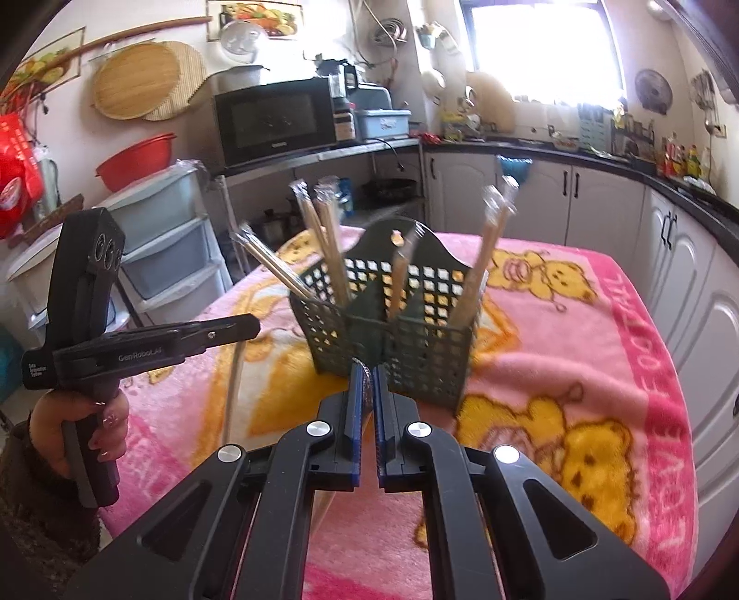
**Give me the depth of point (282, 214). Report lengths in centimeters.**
I'd say 119.0 cm.

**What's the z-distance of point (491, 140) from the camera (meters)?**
Close to 1.516 m.

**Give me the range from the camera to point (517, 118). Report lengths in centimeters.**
I'd estimate 142.4 cm.

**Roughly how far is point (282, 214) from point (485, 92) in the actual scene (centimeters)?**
Roughly 158.1 cm.

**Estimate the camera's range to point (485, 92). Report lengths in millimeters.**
1397 mm from the camera.

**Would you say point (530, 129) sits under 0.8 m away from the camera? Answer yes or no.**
no

